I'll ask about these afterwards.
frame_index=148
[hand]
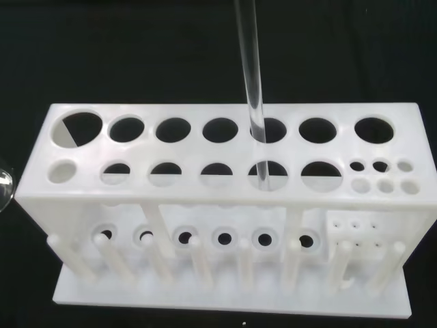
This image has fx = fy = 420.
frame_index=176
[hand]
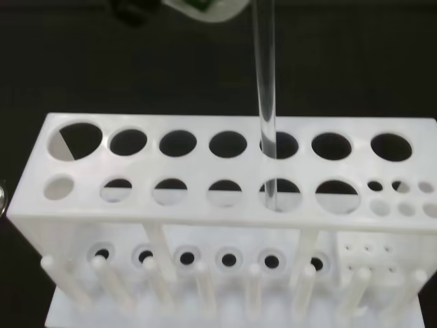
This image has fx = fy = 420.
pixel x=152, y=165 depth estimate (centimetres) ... 22.6
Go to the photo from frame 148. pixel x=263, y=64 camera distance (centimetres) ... 40.3
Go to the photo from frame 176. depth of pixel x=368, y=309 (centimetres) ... 25.4
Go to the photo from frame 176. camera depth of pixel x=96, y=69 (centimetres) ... 40.4
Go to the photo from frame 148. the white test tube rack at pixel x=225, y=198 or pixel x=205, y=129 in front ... white test tube rack at pixel x=225, y=198
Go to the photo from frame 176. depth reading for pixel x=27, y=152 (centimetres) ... 34.7
